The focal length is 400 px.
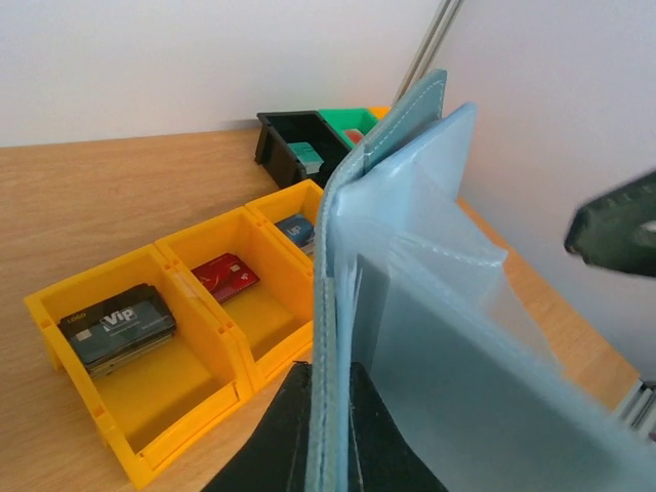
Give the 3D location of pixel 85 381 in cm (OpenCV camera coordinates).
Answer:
(-18.3, 10.6, 30.4)

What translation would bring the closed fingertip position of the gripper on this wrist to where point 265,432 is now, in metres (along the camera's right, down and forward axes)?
(-0.010, -0.005, -0.034)

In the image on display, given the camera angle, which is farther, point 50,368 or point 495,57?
point 495,57

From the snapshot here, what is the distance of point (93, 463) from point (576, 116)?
798mm

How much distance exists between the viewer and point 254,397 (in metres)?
0.417

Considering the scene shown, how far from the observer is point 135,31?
0.515 m

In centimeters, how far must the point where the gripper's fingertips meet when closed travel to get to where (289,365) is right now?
36.3

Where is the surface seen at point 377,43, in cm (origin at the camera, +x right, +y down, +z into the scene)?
(10.1, -38.0, 76.0)

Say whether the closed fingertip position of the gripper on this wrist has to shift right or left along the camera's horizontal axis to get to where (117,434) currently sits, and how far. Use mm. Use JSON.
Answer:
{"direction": "left", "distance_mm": 154}

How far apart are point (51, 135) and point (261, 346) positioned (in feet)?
1.377

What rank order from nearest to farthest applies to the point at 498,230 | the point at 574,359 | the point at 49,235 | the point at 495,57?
the point at 49,235, the point at 574,359, the point at 495,57, the point at 498,230

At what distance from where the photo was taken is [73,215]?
1.615 ft

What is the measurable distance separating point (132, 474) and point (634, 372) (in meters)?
0.721

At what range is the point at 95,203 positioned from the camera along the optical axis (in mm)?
515

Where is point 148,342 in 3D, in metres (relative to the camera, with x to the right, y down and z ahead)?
(-0.173, 0.098, 0.392)

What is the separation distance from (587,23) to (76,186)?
2.592ft

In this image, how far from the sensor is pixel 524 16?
68.7 centimetres

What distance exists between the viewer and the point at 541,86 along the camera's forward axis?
690 millimetres

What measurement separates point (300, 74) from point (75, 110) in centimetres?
36.5

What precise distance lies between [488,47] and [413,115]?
766mm

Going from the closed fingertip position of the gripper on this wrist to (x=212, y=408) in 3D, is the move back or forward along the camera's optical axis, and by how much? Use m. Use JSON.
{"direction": "forward", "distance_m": 0.262}

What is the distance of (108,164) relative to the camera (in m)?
0.568

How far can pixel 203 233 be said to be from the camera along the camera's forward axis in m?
0.448

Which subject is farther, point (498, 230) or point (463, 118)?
point (498, 230)

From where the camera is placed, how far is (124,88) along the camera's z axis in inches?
22.08

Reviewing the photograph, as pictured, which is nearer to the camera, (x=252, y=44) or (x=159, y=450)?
(x=159, y=450)

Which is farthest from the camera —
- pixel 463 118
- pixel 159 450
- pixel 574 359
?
pixel 574 359
